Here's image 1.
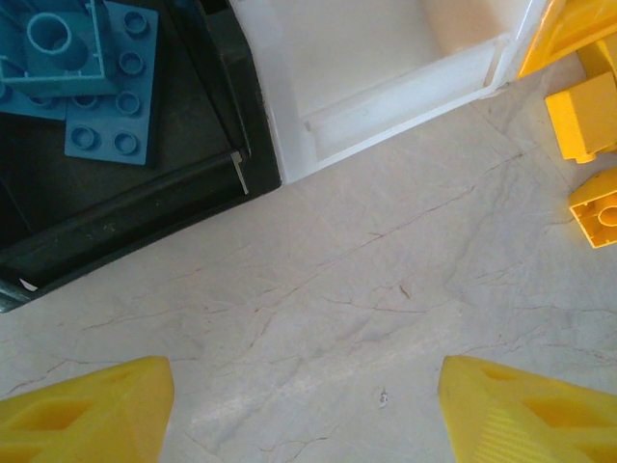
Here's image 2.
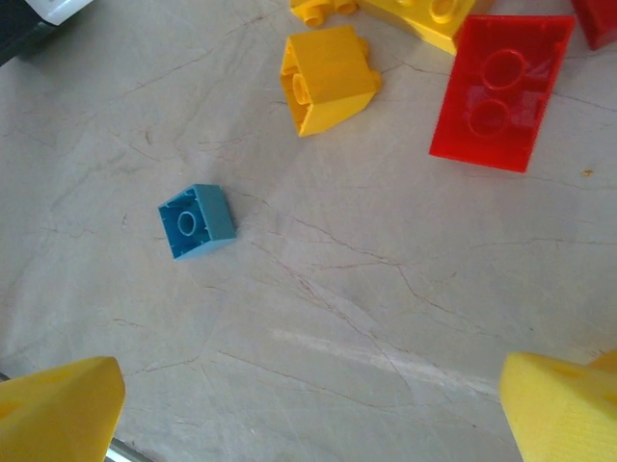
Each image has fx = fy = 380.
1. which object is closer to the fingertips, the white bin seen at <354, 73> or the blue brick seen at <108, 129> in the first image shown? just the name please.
The blue brick
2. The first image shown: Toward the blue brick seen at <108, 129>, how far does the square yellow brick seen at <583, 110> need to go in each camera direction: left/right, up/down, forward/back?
0.233 m to the left; 0.025 m down; 0.051 m back
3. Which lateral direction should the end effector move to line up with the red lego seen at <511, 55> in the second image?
Right
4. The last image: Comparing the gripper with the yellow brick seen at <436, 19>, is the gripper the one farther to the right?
No
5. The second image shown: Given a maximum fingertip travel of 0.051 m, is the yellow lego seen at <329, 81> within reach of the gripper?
No
